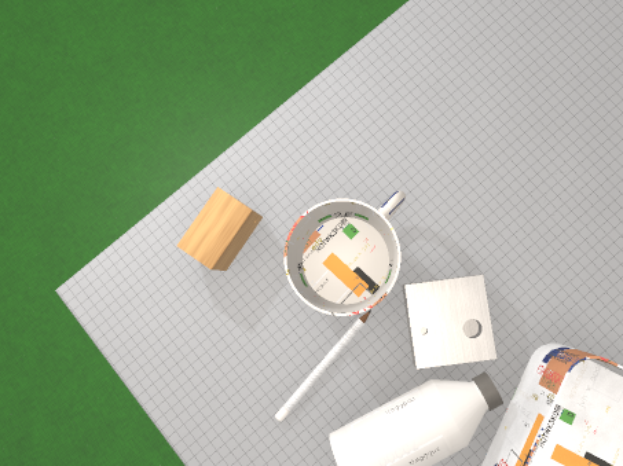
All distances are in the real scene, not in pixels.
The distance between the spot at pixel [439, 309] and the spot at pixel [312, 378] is 133 mm.
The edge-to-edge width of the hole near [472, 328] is 17 mm.
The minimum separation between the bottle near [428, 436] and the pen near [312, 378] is 42 mm.
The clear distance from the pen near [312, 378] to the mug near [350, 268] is 9 mm.
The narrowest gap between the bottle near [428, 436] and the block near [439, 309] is 10 mm.
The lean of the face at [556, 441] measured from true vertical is 90 deg.
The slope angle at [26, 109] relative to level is 0 deg.
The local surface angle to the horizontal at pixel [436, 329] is 0 deg.
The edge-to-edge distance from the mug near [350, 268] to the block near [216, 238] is 45 mm.
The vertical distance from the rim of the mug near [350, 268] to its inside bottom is 77 mm.
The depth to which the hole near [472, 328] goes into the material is 15 mm.
